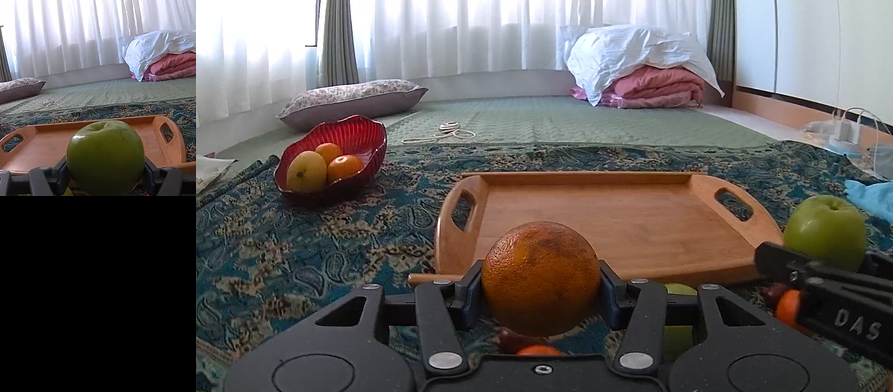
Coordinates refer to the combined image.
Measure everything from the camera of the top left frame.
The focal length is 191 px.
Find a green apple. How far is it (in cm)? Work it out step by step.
Pixel: (106, 157)
Opposite edges: (68, 168), (144, 151)
Span in the image = sqrt((144 - 68)^2 + (168 - 151)^2) = 78 px
Physical span ≈ 4.7 cm
Depth = focal length * physical span / span in the image = 191 * 4.7 / 78 = 11.5 cm
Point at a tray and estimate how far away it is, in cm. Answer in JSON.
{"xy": [47, 144], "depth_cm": 41.8}
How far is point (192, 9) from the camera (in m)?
1.59
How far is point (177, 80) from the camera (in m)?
1.27
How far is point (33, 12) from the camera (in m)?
1.67
